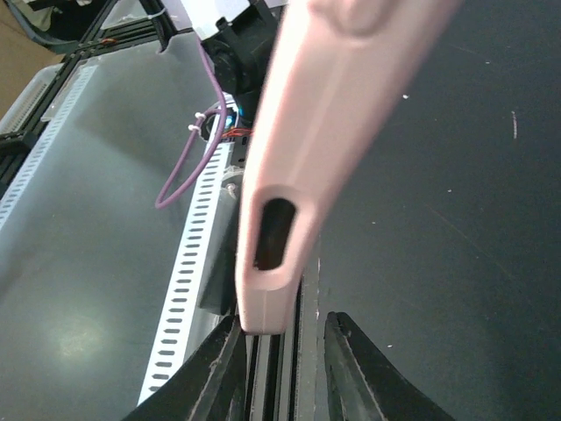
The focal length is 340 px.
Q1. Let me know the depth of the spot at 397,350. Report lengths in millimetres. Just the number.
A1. 293

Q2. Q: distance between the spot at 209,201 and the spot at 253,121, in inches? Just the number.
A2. 5.0

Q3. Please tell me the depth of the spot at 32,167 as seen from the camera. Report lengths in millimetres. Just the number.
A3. 610

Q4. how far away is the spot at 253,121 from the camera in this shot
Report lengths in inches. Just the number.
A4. 18.5

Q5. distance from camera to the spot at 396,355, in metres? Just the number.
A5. 0.291

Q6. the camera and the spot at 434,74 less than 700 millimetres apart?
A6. yes

